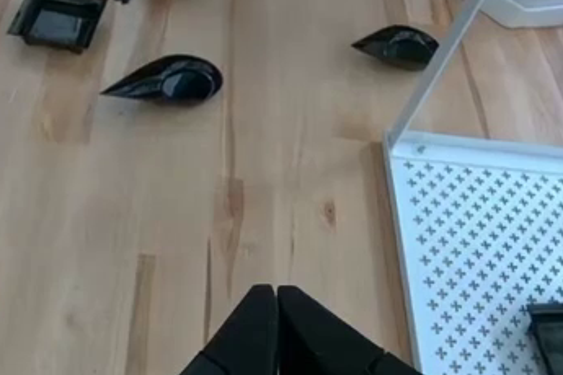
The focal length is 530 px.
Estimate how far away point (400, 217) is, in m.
0.37
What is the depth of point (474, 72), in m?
0.47
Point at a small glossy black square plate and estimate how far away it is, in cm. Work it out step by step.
Position in the image: (61, 12)
Edges: (18, 10), (94, 27)
Size in the image = √((94 − 18)² + (27 − 10)²) = 78 px
Real size ≈ 6.1 cm
Depth = focal length × real size / size in the image = 530 × 6.1 / 78 = 41.4 cm
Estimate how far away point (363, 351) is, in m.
0.08
